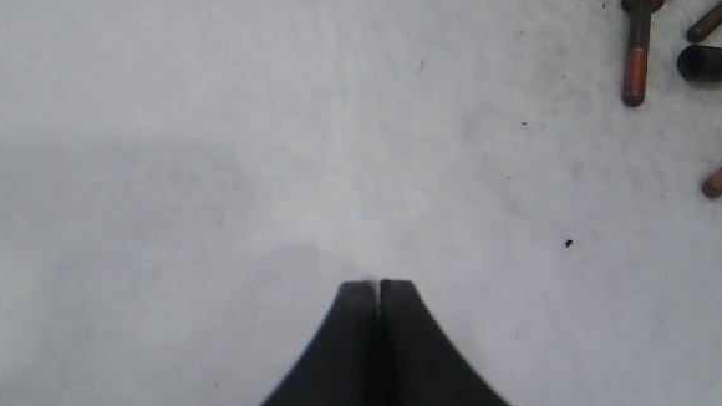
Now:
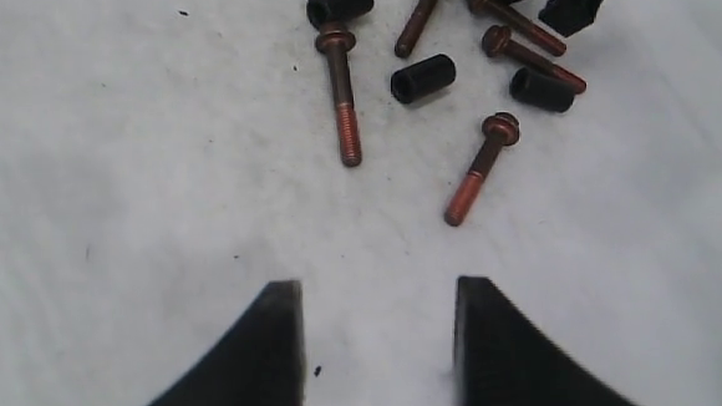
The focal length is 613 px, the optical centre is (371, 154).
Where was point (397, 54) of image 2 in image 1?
[689, 37]
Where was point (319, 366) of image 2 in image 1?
[570, 240]
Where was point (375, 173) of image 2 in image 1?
[648, 121]
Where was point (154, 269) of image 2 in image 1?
[461, 102]
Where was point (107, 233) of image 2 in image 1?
[435, 59]
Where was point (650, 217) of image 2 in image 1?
out of view
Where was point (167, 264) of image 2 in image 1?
[471, 103]
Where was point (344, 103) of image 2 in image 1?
[639, 49]
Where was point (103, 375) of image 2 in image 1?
[411, 155]
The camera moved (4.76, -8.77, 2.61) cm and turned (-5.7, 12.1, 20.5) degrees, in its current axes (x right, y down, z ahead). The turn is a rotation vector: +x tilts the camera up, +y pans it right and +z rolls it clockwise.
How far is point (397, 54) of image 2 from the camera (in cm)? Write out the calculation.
Match in image 1: (689, 37)
Lens distortion: small
With the camera's turn undone = (689, 37) rotated by (5.7, -12.1, -20.5) degrees = (481, -94)
Disparity in y = -94 − 54 = -148 px
Pixels from centre = -94 − 154 = -248 px
Depth = (focal length × move down − pixels from centre × move ahead) / disparity = (613 × (-8.77) − (-248) × 2.61) / (-148) = (-5376.01 − (-647.28)) / (-148) = -4728.73 / (-148) = 32.0 cm
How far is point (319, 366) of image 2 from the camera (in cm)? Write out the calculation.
Match in image 1: (570, 240)
Lens distortion: small
With the camera's turn undone = (570, 240) rotated by (5.7, -12.1, -20.5) degrees = (442, 128)
Disparity in y = 128 − 366 = -238 px
Pixels from centre = 128 − 154 = -26 px
Depth = (focal length × move down − pixels from centre × move ahead) / disparity = (613 × (-8.77) − (-26) × 2.61) / (-238) = (-5376.01 − (-67.86)) / (-238) = -5308.15 / (-238) = 22.3 cm
